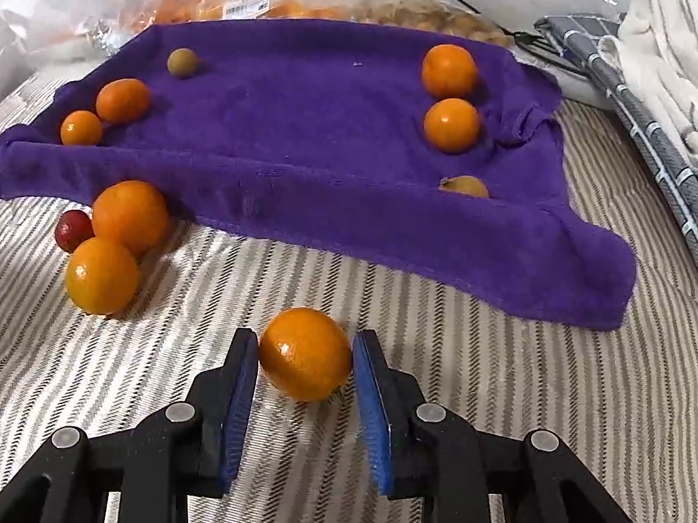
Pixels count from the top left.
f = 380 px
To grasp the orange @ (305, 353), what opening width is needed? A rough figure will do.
3 centimeters
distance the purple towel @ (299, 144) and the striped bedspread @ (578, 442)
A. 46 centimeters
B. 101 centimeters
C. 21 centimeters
C. 21 centimeters
